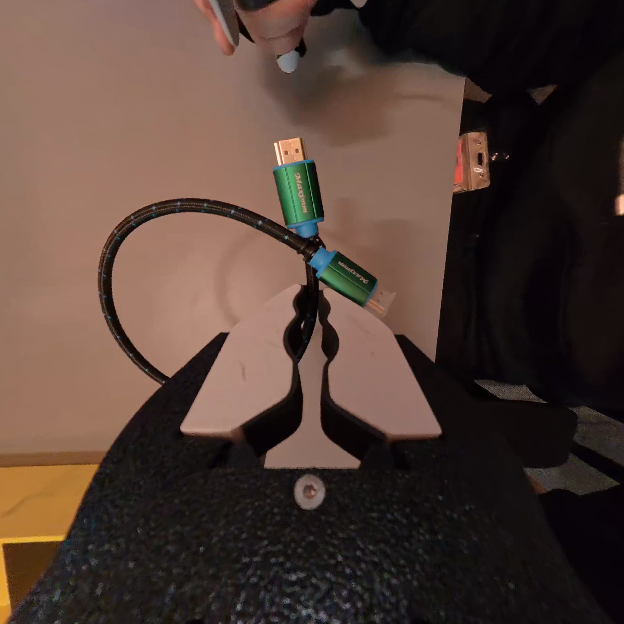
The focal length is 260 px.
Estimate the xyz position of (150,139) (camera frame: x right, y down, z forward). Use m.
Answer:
(-0.164, -0.175, 0.266)

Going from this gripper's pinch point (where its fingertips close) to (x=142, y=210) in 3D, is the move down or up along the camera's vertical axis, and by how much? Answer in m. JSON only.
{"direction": "up", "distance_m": 0.039}

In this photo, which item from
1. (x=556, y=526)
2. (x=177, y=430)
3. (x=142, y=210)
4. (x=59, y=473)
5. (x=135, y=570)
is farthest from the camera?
(x=59, y=473)

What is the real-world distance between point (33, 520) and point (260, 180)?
368 mm

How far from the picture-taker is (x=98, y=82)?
25.6 centimetres

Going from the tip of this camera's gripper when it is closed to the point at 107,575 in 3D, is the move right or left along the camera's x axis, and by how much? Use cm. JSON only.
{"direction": "left", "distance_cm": 3.1}

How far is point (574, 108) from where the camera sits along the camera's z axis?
0.235m

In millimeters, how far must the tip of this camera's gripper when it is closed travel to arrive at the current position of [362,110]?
247

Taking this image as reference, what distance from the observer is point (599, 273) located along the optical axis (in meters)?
0.224

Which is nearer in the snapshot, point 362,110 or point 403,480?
point 403,480

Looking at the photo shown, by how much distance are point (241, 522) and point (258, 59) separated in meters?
0.365

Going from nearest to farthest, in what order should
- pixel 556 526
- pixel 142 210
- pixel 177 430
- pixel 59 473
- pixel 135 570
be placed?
pixel 135 570, pixel 177 430, pixel 142 210, pixel 556 526, pixel 59 473

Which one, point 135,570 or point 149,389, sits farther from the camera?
point 149,389

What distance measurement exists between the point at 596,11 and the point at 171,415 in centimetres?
43.4

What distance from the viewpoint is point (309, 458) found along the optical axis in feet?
1.062

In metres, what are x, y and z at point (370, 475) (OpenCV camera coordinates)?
(0.011, 0.032, 0.051)

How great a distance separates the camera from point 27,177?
263 millimetres

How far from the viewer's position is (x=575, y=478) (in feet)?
3.690

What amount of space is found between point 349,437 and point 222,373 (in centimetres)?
4.1

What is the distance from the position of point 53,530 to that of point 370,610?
31.1cm

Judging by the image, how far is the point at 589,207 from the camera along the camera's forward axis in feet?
0.743

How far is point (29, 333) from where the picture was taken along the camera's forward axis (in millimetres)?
282

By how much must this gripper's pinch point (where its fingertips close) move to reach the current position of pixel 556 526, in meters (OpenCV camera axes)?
(0.224, 0.207, 0.097)

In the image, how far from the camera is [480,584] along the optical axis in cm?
3.9

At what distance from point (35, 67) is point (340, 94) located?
296 millimetres

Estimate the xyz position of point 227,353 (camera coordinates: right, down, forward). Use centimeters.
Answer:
(-2.7, 1.4, 8.5)
